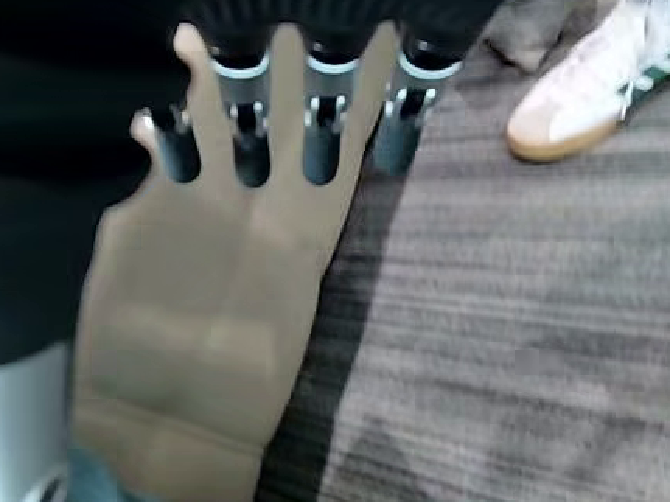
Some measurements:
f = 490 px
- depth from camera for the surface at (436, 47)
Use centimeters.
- 9.9 centimeters
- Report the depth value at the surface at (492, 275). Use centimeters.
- 50.7 centimeters
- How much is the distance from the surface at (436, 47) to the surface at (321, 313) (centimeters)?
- 47.5 centimeters
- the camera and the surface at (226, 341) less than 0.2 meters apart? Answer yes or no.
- no
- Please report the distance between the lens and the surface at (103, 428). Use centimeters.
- 31.6 centimeters
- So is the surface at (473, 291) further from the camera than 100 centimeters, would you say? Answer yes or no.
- no
